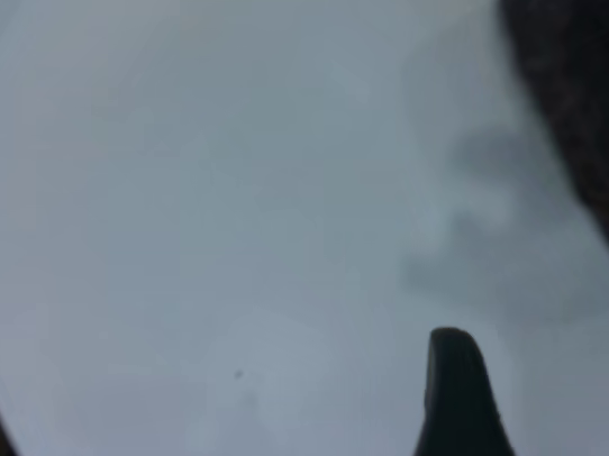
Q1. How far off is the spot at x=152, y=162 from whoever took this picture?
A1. Along the camera's viewing axis, the spot at x=152, y=162 is 20.8 inches out.

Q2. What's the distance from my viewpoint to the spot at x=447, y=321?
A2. The distance from the camera to the spot at x=447, y=321 is 18.4 inches.

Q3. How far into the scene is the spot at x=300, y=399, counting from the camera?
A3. The range from the camera to the spot at x=300, y=399 is 19.9 inches.

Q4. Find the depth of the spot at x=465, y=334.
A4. The spot at x=465, y=334 appears at a camera distance of 18.2 inches.

